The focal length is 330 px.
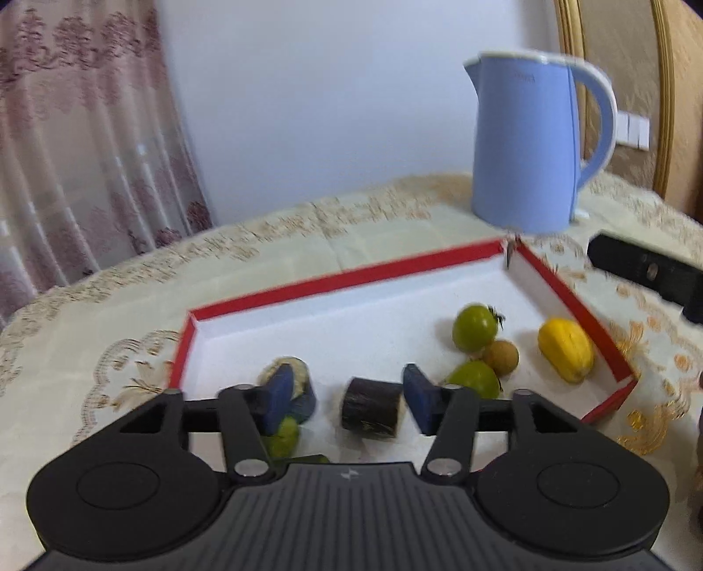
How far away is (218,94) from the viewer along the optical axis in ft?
2.965

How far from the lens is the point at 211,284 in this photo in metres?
0.370

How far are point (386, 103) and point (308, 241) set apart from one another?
0.682 meters

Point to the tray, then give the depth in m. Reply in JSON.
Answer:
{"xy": [343, 281], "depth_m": 0.290}

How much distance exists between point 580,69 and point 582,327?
1.025 feet

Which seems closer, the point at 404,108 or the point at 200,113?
the point at 404,108

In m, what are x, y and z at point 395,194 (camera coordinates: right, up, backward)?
(0.076, 0.160, -0.518)

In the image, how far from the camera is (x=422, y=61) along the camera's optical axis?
2.468 ft

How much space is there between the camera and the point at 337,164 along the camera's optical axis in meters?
1.012

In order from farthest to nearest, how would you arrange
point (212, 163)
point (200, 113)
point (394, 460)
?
point (212, 163) > point (200, 113) > point (394, 460)

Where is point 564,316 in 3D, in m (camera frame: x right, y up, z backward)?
(0.177, -0.020, -0.229)

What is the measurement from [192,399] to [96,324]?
0.239 m

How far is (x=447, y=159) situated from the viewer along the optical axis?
3.088ft

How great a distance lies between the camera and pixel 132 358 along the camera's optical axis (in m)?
0.285

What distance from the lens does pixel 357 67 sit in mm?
799

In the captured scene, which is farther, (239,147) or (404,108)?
(239,147)

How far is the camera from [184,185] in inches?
43.09

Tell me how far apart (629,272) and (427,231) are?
0.980 feet
